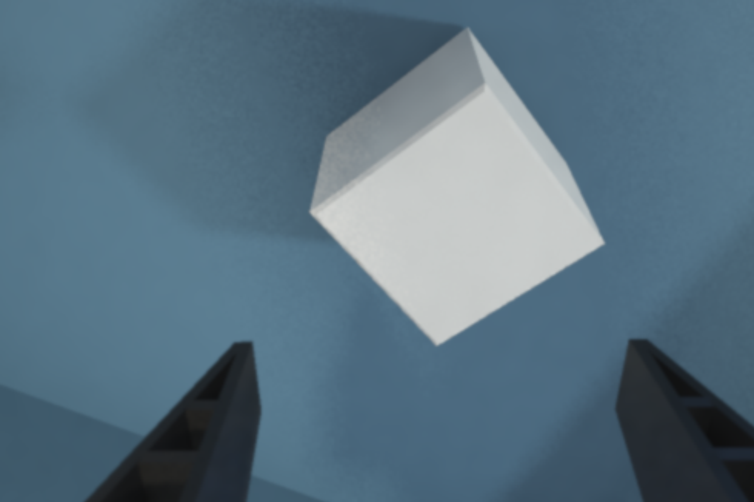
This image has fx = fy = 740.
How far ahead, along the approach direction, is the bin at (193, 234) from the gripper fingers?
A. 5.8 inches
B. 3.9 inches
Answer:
B
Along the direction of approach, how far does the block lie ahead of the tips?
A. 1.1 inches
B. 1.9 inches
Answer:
B
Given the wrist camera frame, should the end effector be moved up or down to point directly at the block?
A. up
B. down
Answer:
A
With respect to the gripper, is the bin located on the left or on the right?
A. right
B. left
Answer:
B
